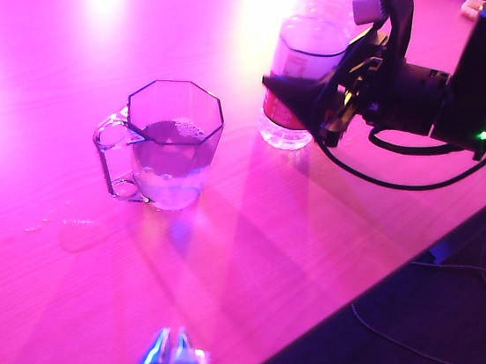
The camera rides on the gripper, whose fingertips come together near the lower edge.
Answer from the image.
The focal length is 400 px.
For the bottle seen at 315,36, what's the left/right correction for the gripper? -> right 9.9 cm
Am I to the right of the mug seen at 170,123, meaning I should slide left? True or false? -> true
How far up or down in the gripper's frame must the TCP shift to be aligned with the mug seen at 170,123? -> down 5.0 cm
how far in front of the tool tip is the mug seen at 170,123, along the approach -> ~29.0 cm
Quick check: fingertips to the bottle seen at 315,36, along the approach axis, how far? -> ~32.0 cm
